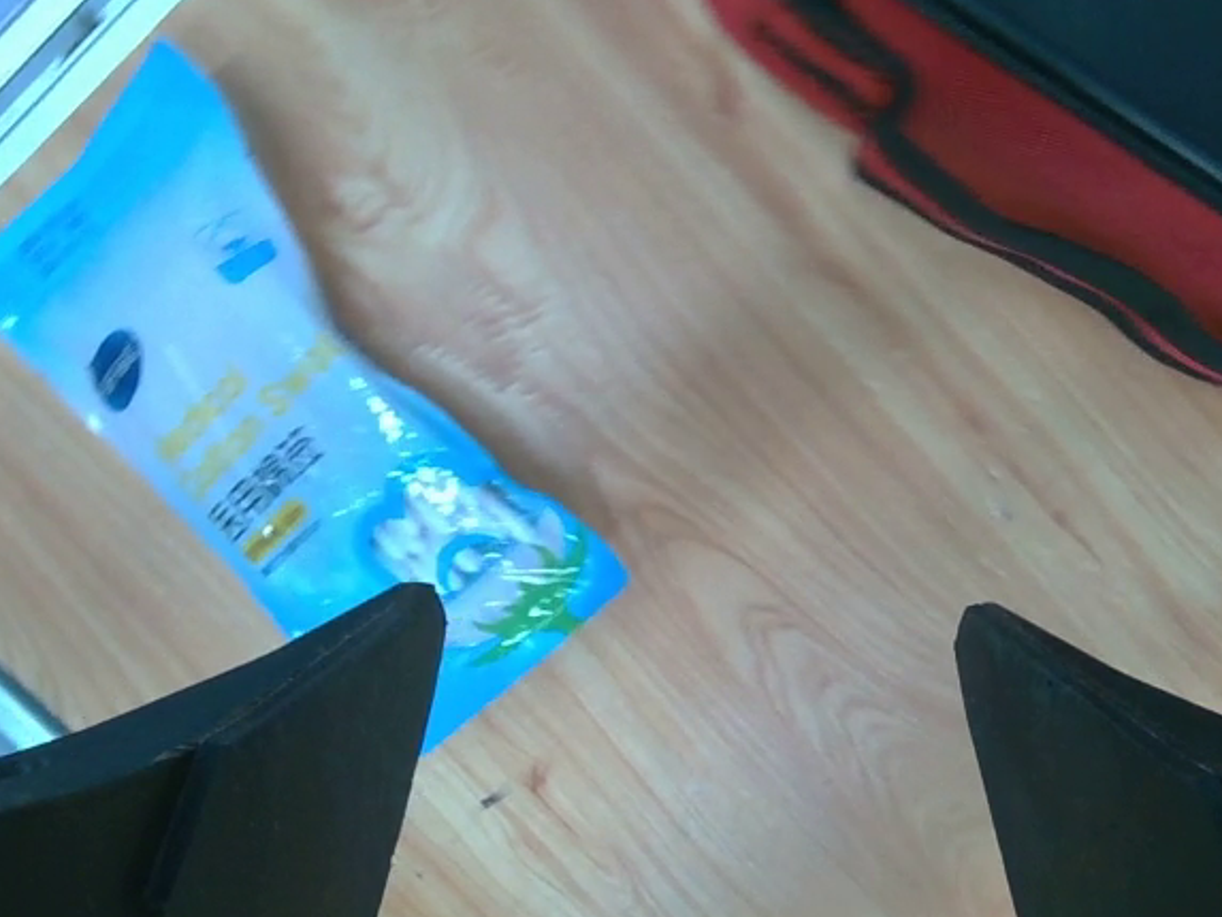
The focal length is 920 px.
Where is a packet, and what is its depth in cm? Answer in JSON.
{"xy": [146, 288], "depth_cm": 23.3}
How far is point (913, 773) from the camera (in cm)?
27.1
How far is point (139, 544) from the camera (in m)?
0.257
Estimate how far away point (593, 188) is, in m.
0.247
